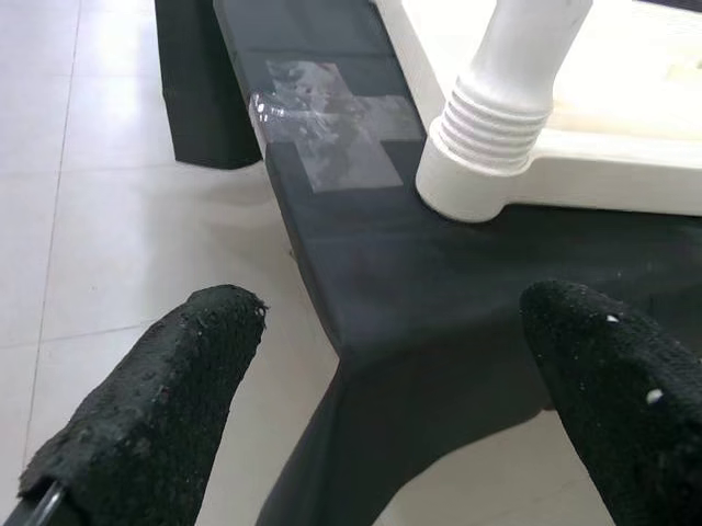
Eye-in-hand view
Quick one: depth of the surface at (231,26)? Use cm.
34.0 centimeters
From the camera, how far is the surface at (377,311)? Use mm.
191 millimeters
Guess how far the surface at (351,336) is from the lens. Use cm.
18.5 centimeters
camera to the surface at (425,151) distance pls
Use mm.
236 millimeters
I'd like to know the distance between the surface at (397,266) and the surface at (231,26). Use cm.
25.3 centimeters
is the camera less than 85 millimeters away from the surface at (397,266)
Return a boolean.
false
